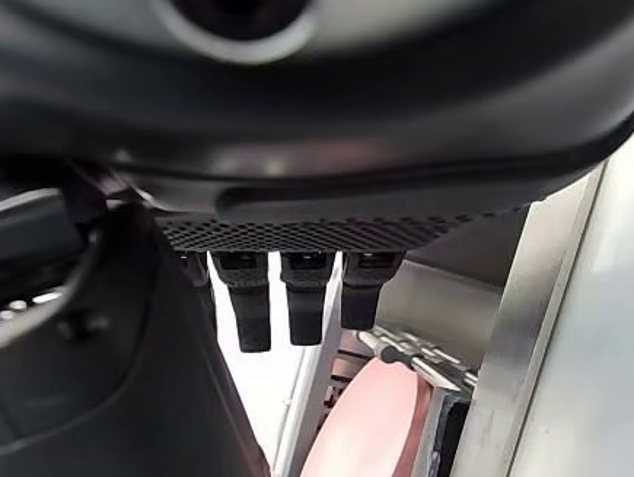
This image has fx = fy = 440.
> distance camera the spot at (541, 94)
a. 13.8 cm
b. 8.5 cm
c. 5.3 cm
d. 22.3 cm
c. 5.3 cm
> camera distance: the spot at (325, 88) less than the spot at (631, 288)?
a. Yes
b. No
a. Yes
> Please report the distance between the lens and the spot at (146, 21).
a. 6.6 cm
b. 4.3 cm
b. 4.3 cm
